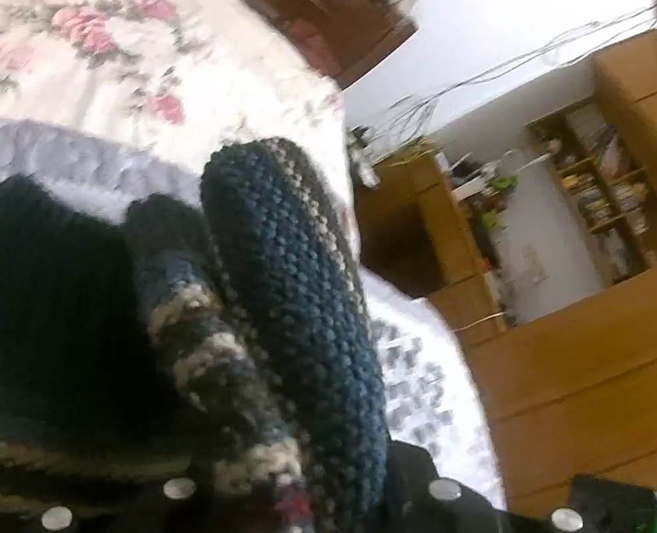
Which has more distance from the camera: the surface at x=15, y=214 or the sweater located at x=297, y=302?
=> The surface at x=15, y=214.
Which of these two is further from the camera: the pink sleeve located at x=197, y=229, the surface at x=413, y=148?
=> Not visible.
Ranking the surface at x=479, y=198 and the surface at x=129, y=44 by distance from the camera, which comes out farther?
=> The surface at x=479, y=198.
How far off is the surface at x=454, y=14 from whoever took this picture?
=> 1.60 m.
